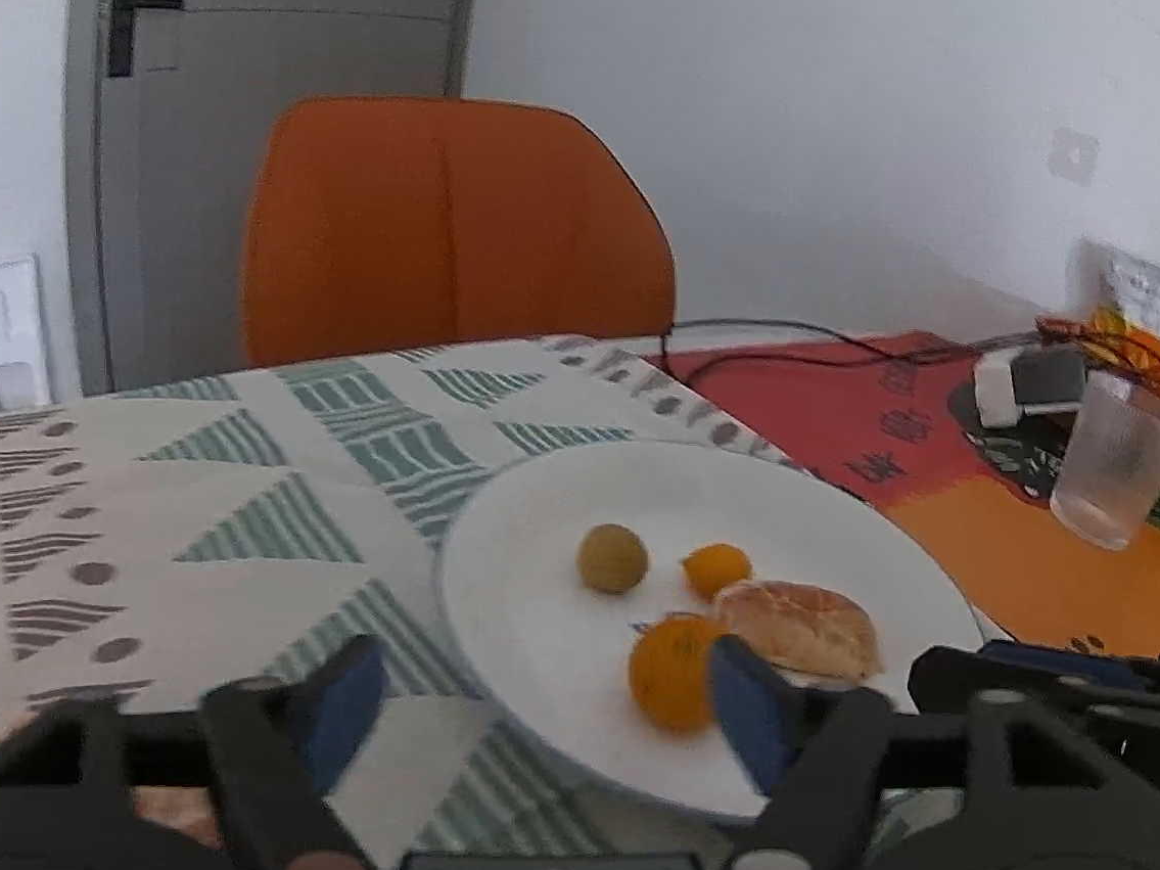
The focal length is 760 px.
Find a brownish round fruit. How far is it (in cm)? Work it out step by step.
Position in the image: (611, 559)
Opposite edges: (579, 548), (646, 570)
Size in pixels = √((646 - 579)² + (570 - 548)²) = 71 px
Physical size ≈ 2.8 cm
Distance = focal length · physical size / size in pixels = 760 · 2.8 / 71 = 30.0 cm
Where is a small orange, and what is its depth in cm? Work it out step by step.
Position in the image: (668, 655)
Opposite edges: (665, 730), (680, 613)
Size in pixels = √((680 - 665)² + (730 - 613)²) = 118 px
Physical size ≈ 3.9 cm
Distance = focal length · physical size / size in pixels = 760 · 3.9 / 118 = 25.1 cm
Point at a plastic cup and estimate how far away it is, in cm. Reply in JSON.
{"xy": [1128, 439], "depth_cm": 37.9}
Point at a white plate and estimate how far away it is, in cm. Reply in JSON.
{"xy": [549, 646], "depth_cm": 26.5}
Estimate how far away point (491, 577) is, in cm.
26.8
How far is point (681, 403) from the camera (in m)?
0.46
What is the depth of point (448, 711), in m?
0.24
